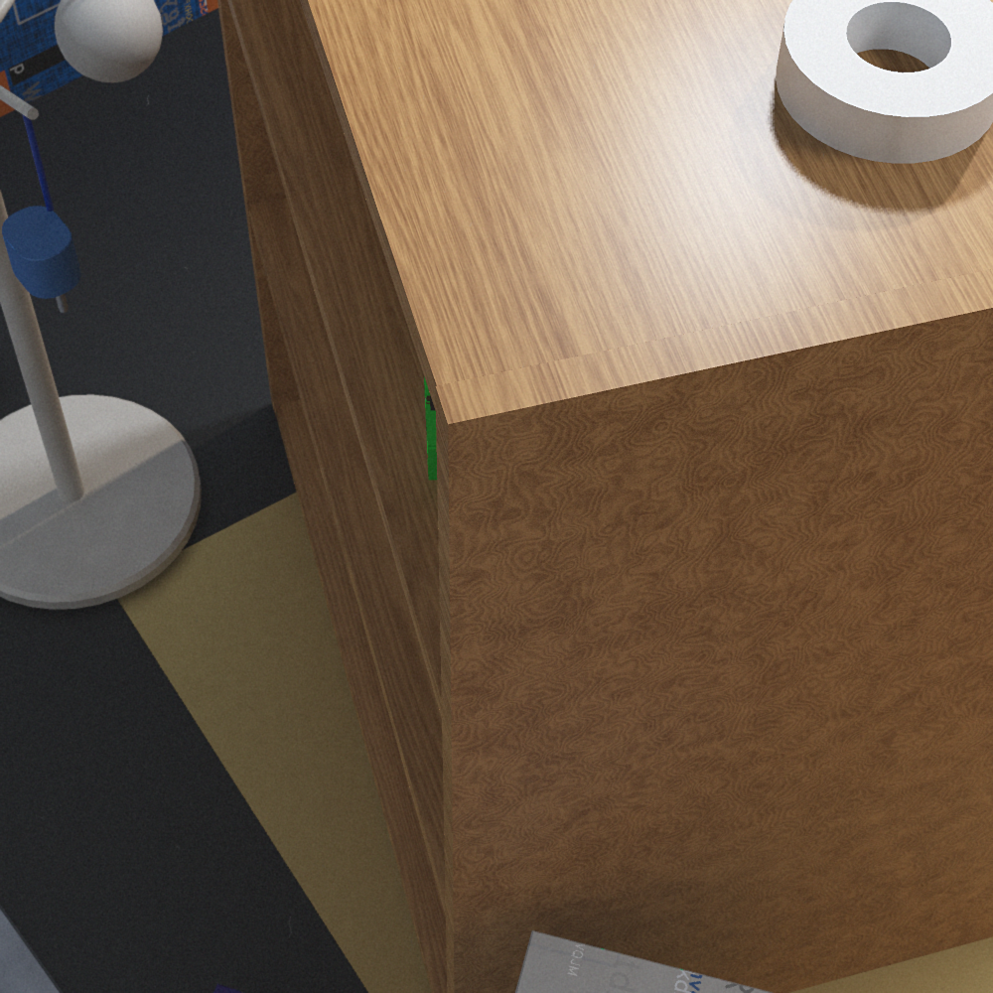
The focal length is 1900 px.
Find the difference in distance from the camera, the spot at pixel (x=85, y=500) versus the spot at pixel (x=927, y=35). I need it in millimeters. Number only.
564

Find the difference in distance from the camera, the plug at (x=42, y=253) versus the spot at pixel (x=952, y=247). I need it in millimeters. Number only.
290

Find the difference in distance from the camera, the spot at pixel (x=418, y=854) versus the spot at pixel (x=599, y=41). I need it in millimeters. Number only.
422

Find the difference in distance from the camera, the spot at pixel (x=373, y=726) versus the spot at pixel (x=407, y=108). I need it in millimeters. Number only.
485

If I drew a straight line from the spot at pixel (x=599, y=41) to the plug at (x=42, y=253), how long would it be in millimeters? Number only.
338

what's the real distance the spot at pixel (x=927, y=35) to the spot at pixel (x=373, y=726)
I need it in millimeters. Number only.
587

